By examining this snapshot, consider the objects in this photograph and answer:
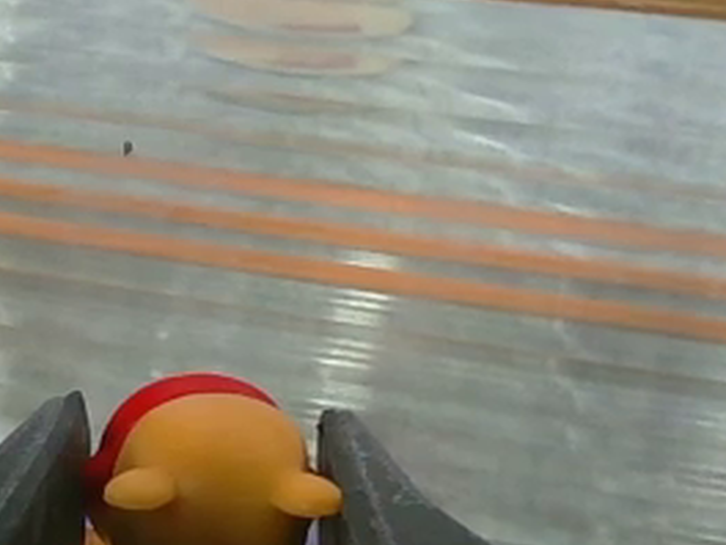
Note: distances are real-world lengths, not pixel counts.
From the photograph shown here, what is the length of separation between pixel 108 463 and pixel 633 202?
0.822ft

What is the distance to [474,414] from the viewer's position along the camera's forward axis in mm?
322

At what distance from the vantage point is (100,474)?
130mm

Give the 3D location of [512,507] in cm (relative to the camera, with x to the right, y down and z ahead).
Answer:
(4.2, 6.7, 31.1)

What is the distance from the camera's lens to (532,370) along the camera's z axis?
327 millimetres

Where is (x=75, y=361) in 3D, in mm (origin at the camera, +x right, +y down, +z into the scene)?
(-91, 28, 333)

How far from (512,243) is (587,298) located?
0.028 m

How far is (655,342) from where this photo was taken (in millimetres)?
328

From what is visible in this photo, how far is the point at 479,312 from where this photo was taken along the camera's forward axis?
13.16 inches

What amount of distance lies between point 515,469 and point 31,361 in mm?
153

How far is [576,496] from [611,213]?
91mm

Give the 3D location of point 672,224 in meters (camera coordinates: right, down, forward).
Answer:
(0.095, -0.015, 0.344)

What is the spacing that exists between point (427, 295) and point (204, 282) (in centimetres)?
7.0

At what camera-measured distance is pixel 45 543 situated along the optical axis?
10.9cm

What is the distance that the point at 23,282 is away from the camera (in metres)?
0.343

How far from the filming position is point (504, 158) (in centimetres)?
35.5

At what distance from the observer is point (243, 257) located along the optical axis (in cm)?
34.4

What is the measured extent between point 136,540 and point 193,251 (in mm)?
231
